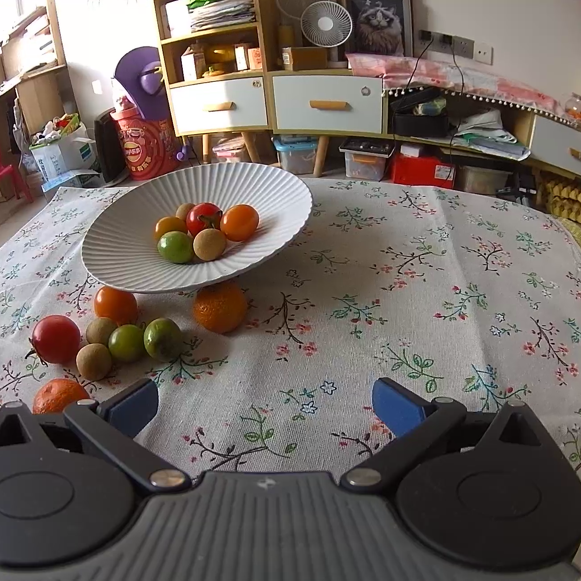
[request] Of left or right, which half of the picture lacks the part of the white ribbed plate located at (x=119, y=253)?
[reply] Right
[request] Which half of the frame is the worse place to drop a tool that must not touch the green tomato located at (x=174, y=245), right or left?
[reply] Left
